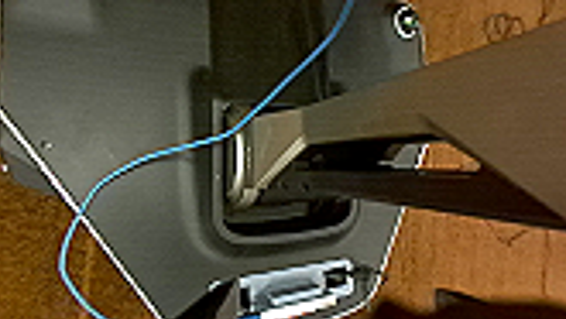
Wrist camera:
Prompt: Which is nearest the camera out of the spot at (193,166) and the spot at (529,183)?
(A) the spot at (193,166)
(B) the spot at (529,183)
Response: (B)

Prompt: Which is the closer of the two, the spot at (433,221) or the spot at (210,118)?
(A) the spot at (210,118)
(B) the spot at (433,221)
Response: (A)

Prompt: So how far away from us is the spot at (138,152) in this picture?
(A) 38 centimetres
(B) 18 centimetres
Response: (A)

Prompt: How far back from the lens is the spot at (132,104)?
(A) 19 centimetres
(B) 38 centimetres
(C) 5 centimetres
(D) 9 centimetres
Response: (B)

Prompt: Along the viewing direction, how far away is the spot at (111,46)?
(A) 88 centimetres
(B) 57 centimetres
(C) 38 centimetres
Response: (C)

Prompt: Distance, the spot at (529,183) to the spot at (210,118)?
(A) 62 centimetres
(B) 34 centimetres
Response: (B)

